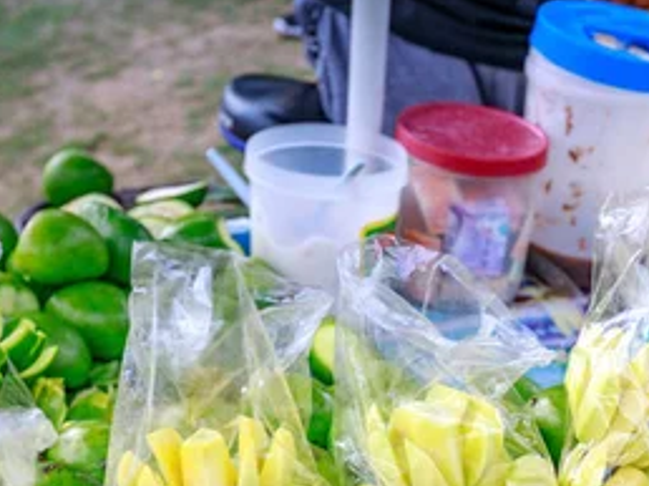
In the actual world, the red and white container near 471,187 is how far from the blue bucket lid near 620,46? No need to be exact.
18 cm.
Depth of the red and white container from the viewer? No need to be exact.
113 cm.
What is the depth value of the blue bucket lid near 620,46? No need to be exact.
120 cm.
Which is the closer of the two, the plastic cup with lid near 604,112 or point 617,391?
Point 617,391.
